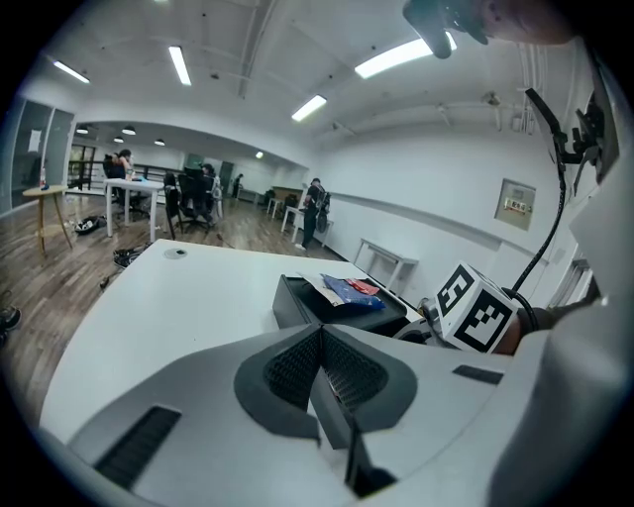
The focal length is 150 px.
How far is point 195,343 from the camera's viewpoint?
0.510 ft

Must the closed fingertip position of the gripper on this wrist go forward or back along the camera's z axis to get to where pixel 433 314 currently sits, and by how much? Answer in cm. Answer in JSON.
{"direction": "forward", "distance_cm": 4.4}

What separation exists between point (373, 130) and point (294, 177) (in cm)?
323.3

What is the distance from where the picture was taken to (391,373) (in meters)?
0.049

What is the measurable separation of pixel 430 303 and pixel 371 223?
282.8cm

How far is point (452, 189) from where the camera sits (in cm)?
160.2

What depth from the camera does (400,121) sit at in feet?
6.769

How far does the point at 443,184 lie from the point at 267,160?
516.8 cm

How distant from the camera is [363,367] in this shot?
0.065 m

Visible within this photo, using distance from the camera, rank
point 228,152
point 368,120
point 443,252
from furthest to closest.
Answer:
1. point 228,152
2. point 368,120
3. point 443,252

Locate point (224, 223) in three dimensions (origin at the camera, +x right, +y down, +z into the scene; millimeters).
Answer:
(-2155, -651, 3054)

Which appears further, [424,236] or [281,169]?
[281,169]

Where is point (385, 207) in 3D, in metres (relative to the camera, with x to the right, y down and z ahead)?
(1.211, -0.811, 2.546)

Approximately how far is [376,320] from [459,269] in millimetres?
152

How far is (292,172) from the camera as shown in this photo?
16.683 feet

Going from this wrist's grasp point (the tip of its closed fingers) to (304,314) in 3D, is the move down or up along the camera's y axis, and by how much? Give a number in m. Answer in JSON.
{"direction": "down", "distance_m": 0.027}

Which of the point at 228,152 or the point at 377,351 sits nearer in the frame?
the point at 377,351

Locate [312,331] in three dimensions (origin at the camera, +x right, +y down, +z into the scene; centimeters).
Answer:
(-0.5, 5.4, 9.5)

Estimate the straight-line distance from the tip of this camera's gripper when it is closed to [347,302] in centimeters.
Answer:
11.6

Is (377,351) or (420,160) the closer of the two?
(377,351)

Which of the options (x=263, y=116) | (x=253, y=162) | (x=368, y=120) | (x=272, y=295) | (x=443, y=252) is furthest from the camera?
(x=253, y=162)

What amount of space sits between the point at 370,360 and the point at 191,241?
2592 millimetres

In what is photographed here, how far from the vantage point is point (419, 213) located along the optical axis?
2.048 metres

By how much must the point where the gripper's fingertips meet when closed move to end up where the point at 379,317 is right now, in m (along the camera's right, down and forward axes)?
(0.101, 0.064, 0.136)

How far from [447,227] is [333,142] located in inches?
148.33

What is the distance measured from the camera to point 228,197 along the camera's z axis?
470.2 cm

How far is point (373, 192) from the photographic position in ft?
8.929
